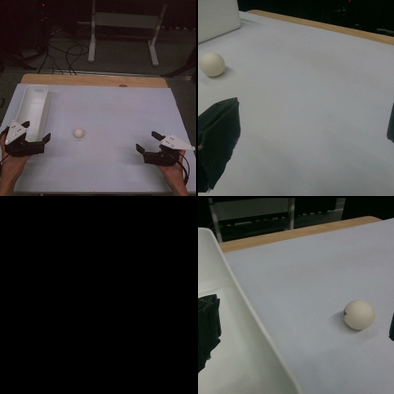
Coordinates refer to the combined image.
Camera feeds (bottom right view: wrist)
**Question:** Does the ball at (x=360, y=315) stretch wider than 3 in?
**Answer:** no

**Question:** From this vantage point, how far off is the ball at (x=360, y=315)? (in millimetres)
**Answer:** 226 mm

